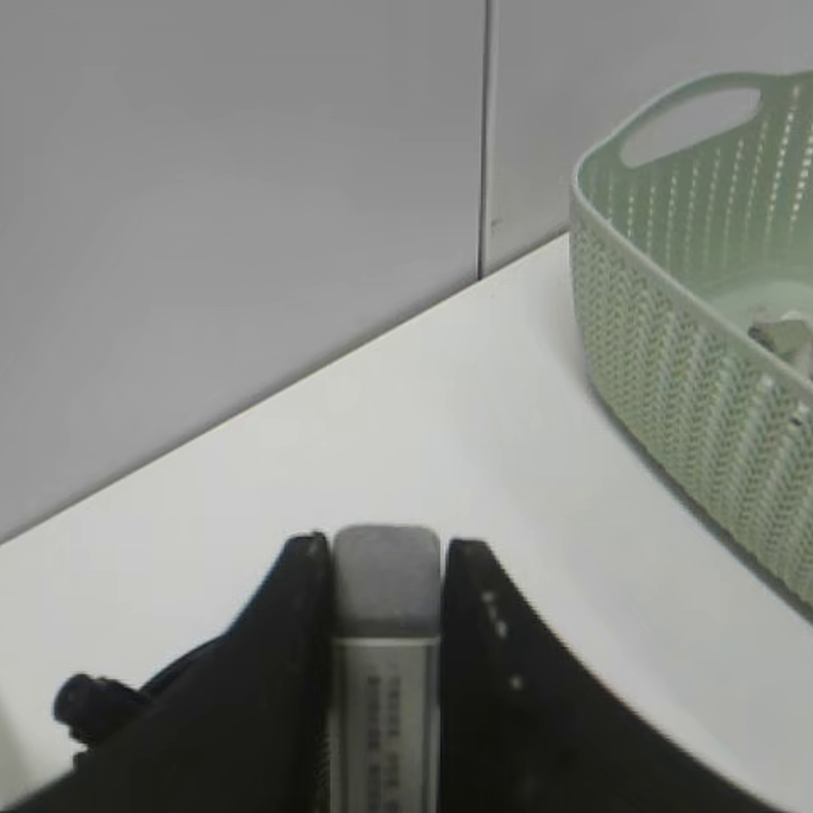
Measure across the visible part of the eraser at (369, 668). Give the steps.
Actual size ≈ 1.3 cm
Endpoints: (333, 668), (437, 670)
Apparent size = √((437 − 333)² + (670 − 668)²) = 104 px
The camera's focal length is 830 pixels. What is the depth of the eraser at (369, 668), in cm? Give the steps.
Depth = focal length × actual size / apparent size = 830 × 1.3 / 104 = 10.4 cm
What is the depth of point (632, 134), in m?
0.301
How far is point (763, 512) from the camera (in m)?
0.250
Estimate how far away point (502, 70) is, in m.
0.327
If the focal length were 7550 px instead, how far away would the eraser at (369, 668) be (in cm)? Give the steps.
Depth = focal length × actual size / apparent size = 7550 × 1.3 / 104 = 94.4 cm
